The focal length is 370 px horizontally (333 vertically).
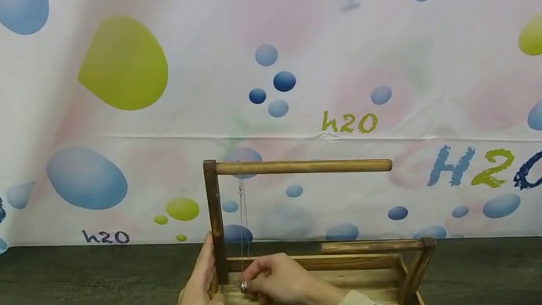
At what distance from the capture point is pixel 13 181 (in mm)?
494

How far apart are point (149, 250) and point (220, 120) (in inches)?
12.37

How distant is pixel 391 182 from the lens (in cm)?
59.8

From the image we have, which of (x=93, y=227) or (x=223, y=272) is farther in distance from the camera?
(x=93, y=227)

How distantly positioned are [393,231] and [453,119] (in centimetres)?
25.0

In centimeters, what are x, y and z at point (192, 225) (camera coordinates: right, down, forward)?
(-13.8, 14.1, 63.3)

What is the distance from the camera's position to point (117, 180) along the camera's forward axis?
565 mm

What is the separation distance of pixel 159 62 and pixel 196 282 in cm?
31.4

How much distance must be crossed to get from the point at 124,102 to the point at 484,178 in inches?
21.92

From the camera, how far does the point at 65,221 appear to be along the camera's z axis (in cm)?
60.9

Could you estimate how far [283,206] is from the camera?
61.8 cm

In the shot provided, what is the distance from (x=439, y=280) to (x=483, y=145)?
243 mm

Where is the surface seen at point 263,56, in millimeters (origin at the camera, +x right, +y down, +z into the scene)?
(-9, -131, 468)

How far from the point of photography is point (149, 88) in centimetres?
48.4

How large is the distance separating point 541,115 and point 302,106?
339 mm

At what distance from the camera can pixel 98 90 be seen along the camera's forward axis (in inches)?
19.07

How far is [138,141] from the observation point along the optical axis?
1.739 ft

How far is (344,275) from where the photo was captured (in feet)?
1.931

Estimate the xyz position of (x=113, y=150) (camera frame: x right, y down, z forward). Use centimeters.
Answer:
(-22.9, -0.2, 53.5)
